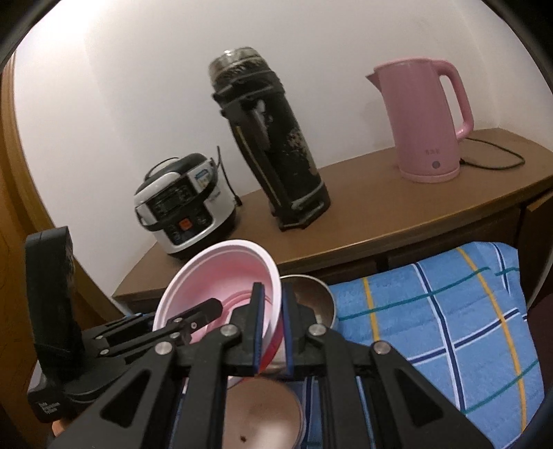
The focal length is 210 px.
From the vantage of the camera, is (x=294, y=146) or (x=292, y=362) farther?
(x=294, y=146)

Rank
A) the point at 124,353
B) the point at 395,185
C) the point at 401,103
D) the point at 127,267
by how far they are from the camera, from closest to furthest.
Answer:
the point at 124,353 → the point at 401,103 → the point at 395,185 → the point at 127,267

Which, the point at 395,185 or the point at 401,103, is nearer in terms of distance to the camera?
the point at 401,103

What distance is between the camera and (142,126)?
60.6 cm

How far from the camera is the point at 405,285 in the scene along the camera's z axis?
22.7 centimetres

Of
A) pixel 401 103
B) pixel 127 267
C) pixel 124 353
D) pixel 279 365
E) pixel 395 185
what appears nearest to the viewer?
pixel 124 353

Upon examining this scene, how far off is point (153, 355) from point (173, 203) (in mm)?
374

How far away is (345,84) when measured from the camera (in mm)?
456

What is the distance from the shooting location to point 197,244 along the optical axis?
42.8 cm

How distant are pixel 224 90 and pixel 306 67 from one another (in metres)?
0.361

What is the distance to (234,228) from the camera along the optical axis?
1.644 ft

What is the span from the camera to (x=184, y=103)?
549mm

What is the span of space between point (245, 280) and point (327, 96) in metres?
0.562

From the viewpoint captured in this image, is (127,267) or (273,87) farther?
(127,267)

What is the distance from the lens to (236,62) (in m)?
0.243

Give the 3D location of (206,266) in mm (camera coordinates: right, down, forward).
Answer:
(-55, 27, 179)

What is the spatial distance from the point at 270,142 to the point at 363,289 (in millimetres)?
254

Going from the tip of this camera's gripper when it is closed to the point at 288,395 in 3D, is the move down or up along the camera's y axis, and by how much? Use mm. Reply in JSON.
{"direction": "down", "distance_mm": 106}

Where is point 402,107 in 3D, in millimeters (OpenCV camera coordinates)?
(230, -221, 261)

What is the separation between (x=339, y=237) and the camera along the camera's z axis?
0.301 metres

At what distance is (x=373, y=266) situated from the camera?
0.289 metres

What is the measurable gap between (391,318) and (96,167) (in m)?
0.890

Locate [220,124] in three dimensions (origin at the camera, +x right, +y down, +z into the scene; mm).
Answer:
(-154, -347, 581)

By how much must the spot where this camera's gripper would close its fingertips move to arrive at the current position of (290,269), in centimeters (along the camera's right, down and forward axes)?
(3.0, 1.3, 18.3)

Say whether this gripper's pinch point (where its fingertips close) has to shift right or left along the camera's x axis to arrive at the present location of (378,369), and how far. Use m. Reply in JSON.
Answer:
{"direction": "right", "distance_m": 0.036}

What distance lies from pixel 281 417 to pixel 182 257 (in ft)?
1.306

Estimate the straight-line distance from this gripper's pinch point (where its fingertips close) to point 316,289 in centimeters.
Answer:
12.1
